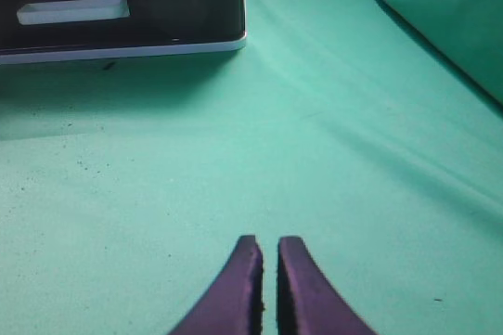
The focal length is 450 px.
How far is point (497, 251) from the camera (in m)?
0.24
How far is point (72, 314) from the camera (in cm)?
21.4
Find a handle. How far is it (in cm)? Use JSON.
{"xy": [94, 9], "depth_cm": 35.2}
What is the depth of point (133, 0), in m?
0.36
